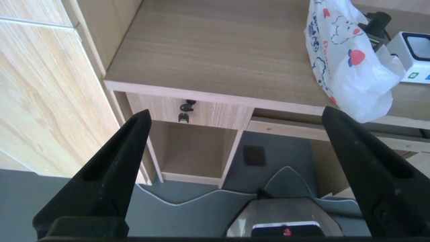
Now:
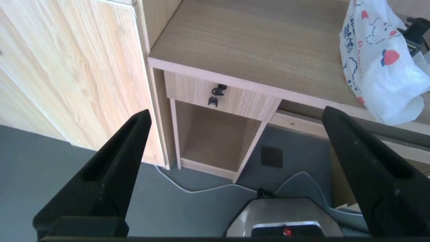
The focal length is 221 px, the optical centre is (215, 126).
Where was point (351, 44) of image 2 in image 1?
[316, 43]
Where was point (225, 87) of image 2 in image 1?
[194, 102]
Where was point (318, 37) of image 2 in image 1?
[283, 36]
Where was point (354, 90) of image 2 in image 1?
[325, 90]
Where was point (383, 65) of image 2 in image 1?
[350, 66]
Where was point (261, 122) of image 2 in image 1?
[237, 130]
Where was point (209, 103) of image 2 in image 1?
[180, 119]
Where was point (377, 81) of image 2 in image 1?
[347, 82]
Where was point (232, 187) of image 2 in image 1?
[219, 193]
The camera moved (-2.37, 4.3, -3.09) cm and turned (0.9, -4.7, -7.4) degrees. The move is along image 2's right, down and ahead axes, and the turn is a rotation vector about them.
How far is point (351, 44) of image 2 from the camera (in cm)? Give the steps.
Match in image 1: (316, 43)
Lens distortion: small
Corrected for the turn = (316, 43) rotated by (-0.9, 4.7, 7.4) degrees = (348, 59)
Disparity in y = 59 - 44 = 15 px
Pixels from centre = 59 - 126 = -67 px
Depth = (focal length * move down - pixels from centre * move ahead) / disparity = (221 * 4.3 - (-67) * (-3.09)) / 15 = (950.3 - 207.03) / 15 = 743.27 / 15 = 49.6 cm
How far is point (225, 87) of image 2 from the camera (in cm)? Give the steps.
Match in image 1: (194, 102)
Lens distortion: small
Corrected for the turn = (194, 102) rotated by (-0.9, 4.7, 7.4) degrees = (215, 104)
Disparity in y = 104 - 87 = 17 px
Pixels from centre = 104 - 126 = -22 px
Depth = (focal length * move down - pixels from centre * move ahead) / disparity = (221 * 4.3 - (-22) * (-3.09)) / 17 = (950.3 - 67.98) / 17 = 882.32 / 17 = 51.9 cm
